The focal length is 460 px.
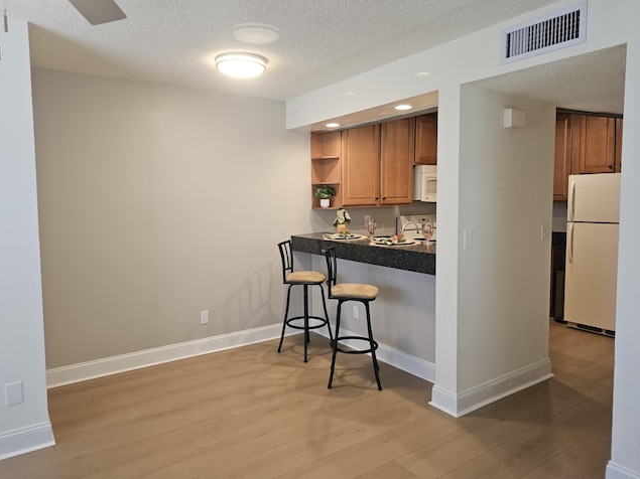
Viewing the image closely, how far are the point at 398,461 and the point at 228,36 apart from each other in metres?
2.64

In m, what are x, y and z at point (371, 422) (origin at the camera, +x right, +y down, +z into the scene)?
(0.33, 1.16, 2.95)

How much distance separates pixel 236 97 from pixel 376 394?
2.91m

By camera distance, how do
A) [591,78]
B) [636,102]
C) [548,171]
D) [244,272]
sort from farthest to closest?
[244,272] > [548,171] > [591,78] > [636,102]

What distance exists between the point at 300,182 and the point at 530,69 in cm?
268

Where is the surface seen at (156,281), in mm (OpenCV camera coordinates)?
(-1414, 362, 4010)

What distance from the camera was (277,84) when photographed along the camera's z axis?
12.9 feet

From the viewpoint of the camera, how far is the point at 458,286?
2.98 meters

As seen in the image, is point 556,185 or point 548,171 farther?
point 556,185

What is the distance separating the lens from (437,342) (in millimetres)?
3145

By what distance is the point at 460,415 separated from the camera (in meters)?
3.01

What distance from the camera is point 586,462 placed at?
8.15 ft

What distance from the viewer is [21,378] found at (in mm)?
2639

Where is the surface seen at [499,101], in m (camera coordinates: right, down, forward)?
(1.20, -0.92, 3.09)

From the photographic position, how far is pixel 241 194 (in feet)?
14.5

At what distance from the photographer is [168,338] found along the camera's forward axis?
161 inches

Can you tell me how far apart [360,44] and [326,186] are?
7.03 feet

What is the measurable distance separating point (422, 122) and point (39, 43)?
3703mm

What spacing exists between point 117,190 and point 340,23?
2277 millimetres

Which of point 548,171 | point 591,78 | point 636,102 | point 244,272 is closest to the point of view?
point 636,102

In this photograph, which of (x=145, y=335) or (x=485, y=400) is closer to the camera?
(x=485, y=400)

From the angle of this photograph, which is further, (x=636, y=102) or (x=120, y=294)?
(x=120, y=294)

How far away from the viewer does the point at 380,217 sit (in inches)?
218
